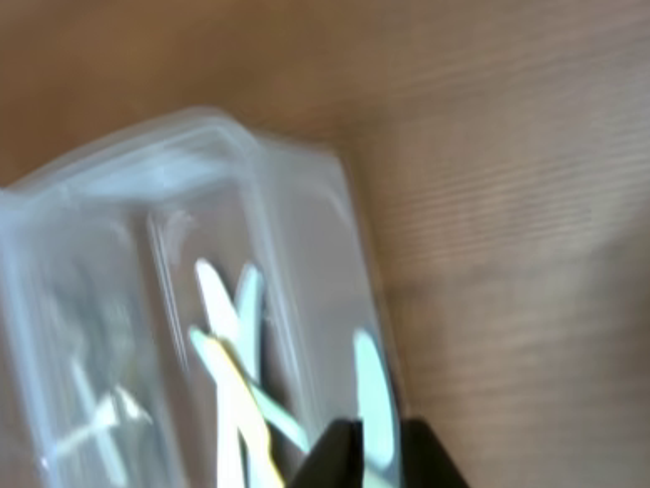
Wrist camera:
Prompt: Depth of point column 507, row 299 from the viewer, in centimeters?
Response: Approximately 27.1 cm

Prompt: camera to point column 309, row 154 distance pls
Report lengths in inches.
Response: Approximately 12.9 in

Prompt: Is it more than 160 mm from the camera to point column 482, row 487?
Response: Yes

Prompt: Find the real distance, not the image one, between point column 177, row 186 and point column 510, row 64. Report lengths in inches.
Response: Approximately 9.2 in

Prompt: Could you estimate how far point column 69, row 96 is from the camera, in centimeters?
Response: Approximately 44.5 cm

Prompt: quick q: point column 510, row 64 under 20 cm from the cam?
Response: No

